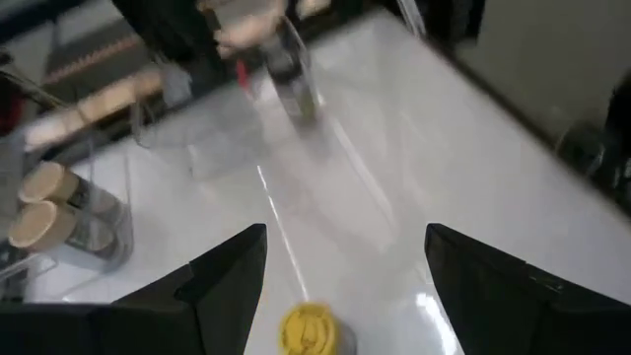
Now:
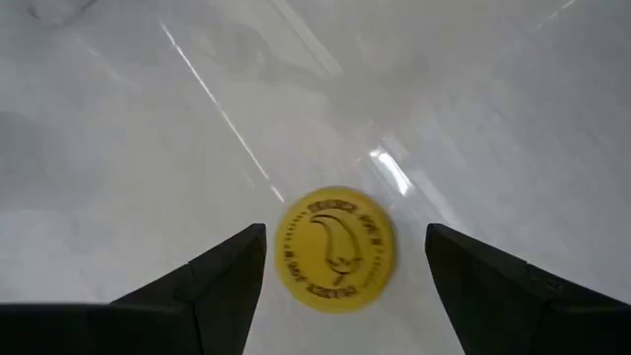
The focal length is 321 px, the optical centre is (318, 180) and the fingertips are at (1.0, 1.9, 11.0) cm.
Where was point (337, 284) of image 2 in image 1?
[303, 353]
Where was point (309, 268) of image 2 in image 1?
[291, 342]
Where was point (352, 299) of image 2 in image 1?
out of view
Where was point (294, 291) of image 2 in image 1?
[282, 354]
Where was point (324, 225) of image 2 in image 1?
[304, 321]
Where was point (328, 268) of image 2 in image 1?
[300, 343]
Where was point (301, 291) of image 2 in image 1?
[285, 354]
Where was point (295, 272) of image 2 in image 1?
[284, 342]
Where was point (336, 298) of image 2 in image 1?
out of view
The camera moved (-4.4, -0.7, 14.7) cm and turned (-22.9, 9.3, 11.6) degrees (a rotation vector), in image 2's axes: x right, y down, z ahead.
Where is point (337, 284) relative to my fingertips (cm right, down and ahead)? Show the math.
Match in image 1: (303, 353)
Lens distortion: small
Without the rotation = (303, 353) rotated by (22.9, -9.3, -11.6) degrees = (274, 217)
Disparity in y = 217 - 284 = -67 px
Pixels from centre = 217 - 180 = 37 px
Depth = (focal length * move down - pixels from centre * move ahead) / disparity = (321 * (-0.7) - 37 * 14.7) / (-67) = (-224.7 - 543.9) / (-67) = -768.6 / (-67) = 11.5 cm
Right of the camera = (x - centre x) * depth / focal length = (337 - 318) * 11.5 / 321 = 0.7 cm
Down from the camera = (y - centre y) * depth / focal length = (284 - 180) * 11.5 / 321 = 3.7 cm
Offset = (right, down, depth) - fingertips = (0.7, 3.7, 11.5) - (1.0, 1.9, 11.0) = (-0.3, 1.8, 0.5) cm
Between the fingers? no
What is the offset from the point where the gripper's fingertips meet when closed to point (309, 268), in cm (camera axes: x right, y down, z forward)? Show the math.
Match in image 1: (291, 342)
Lens distortion: small
Without the rotation = (291, 342) rotated by (22.9, -9.3, -11.6) degrees = (261, 211)
Disparity in y = 211 - 268 = -57 px
Pixels from centre = 211 - 180 = 31 px
Depth = (focal length * move down - pixels from centre * move ahead) / disparity = (321 * (-0.7) - 31 * 14.7) / (-57) = (-224.7 - 455.7) / (-57) = -680.4 / (-57) = 11.9 cm
Right of the camera = (x - centre x) * depth / focal length = (309 - 318) * 11.9 / 321 = -0.3 cm
Down from the camera = (y - centre y) * depth / focal length = (268 - 180) * 11.9 / 321 = 3.3 cm
Offset = (right, down, depth) - fingertips = (-0.3, 3.3, 11.9) - (1.0, 1.9, 11.0) = (-1.3, 1.4, 0.9) cm
Between the fingers? maybe
